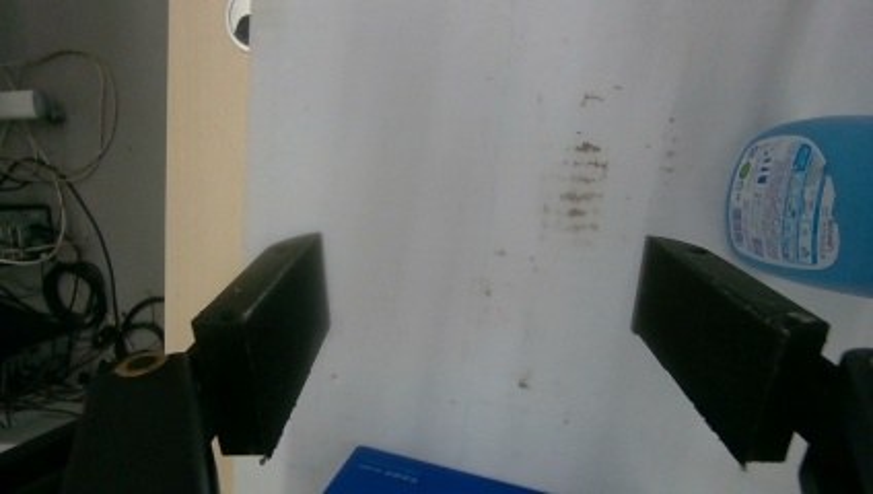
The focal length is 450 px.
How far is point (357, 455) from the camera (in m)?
0.362
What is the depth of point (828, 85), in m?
0.273
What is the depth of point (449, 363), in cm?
35.0
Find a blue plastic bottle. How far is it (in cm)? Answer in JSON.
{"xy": [801, 180], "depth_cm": 21.5}
